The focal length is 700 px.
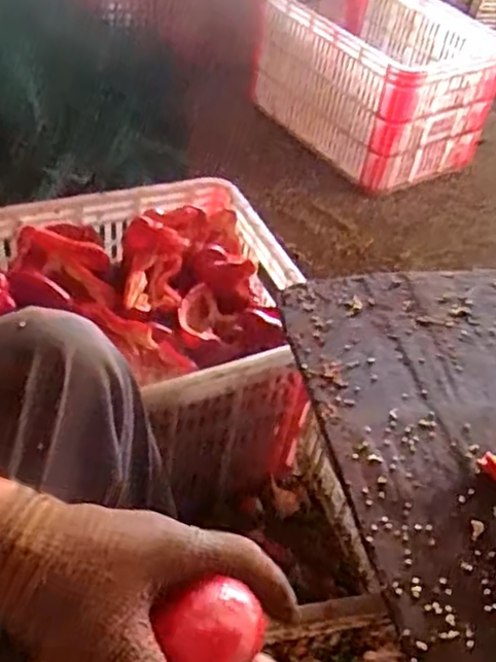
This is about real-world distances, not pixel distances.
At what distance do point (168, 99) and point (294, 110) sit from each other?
0.38 m

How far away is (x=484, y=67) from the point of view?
1450mm

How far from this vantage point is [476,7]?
1.74 metres

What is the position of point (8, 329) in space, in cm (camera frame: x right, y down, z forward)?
(-17.1, 0.1, 50.4)

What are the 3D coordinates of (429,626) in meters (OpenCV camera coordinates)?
(0.137, 0.224, 0.516)

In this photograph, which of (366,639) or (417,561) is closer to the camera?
(417,561)

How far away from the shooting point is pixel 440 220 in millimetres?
1534

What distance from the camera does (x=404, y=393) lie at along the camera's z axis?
67.2cm

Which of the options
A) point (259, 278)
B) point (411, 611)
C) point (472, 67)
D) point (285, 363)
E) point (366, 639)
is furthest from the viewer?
point (472, 67)

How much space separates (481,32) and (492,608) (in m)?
1.30

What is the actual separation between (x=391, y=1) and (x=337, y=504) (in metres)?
1.23

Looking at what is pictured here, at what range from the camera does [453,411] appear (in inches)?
26.20

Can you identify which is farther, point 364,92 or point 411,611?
point 364,92

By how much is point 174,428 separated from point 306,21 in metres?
1.02

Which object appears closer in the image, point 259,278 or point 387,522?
point 387,522

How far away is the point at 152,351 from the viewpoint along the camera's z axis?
2.559 feet

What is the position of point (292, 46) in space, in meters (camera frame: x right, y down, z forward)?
(0.095, -0.597, 1.529)

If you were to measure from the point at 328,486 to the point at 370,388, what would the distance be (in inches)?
10.68

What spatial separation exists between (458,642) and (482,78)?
124.0cm

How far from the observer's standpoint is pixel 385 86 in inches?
54.11

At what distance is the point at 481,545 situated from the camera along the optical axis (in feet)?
1.87

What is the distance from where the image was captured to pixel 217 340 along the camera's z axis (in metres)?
0.83

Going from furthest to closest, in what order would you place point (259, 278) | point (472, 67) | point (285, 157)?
point (285, 157) → point (472, 67) → point (259, 278)
